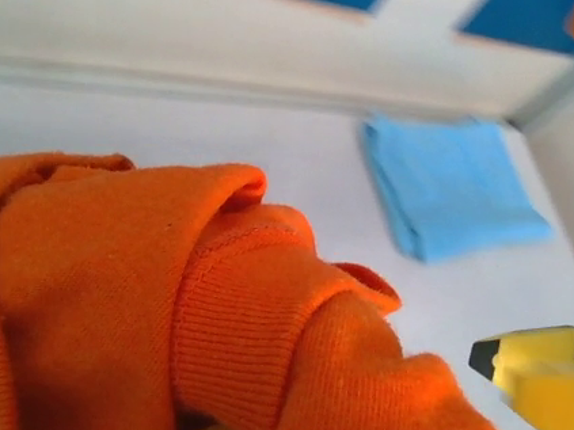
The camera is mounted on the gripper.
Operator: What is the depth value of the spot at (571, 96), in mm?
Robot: ~813 mm
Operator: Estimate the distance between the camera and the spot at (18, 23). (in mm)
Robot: ~520 mm
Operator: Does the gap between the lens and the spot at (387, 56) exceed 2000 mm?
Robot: no
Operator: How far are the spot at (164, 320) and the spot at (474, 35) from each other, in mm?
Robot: ~703 mm
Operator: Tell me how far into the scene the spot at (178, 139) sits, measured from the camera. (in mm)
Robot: ~577 mm
